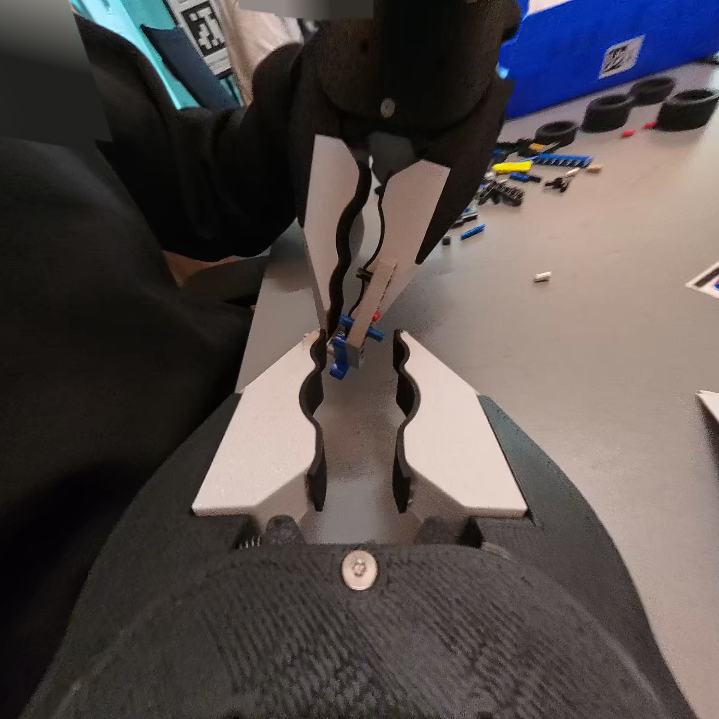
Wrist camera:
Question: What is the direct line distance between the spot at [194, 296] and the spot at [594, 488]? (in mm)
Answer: 327 mm

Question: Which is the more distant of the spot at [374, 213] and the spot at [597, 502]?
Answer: the spot at [374, 213]

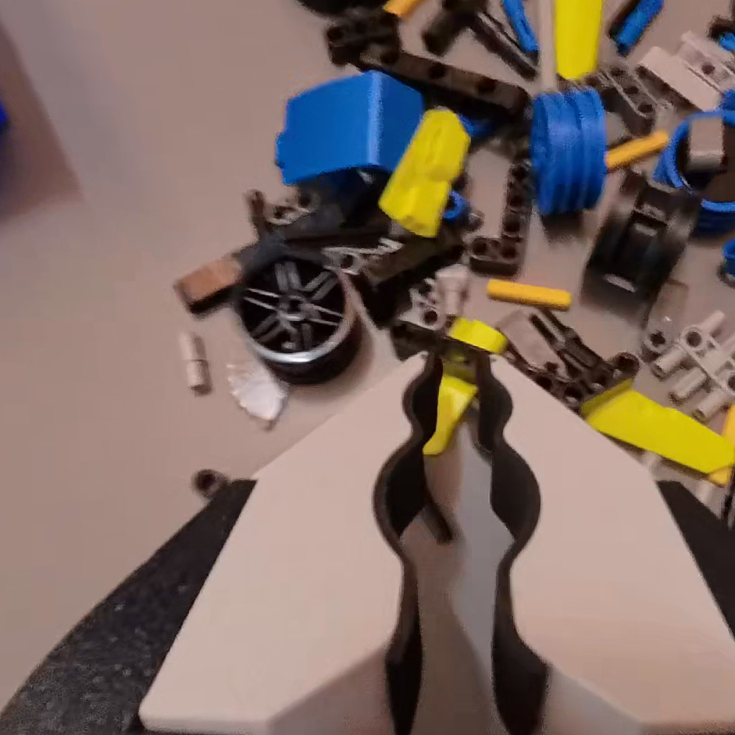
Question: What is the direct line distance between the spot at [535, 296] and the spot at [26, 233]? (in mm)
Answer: 147 mm

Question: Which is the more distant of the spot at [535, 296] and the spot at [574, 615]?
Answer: the spot at [535, 296]

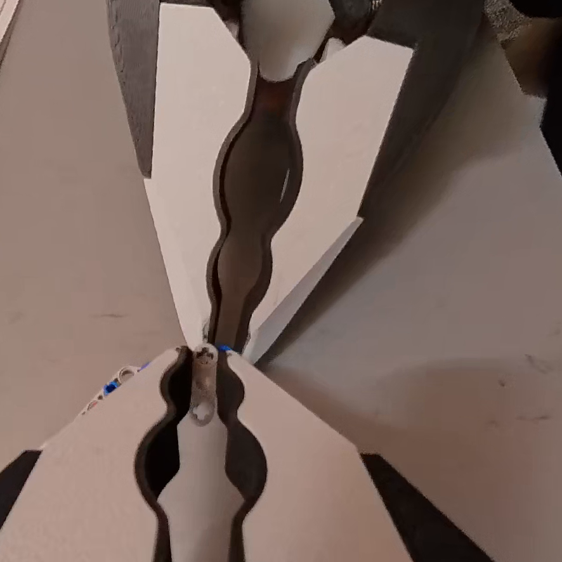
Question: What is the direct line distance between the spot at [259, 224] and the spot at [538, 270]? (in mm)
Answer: 102 mm

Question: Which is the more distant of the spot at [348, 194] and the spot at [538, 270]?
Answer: the spot at [538, 270]

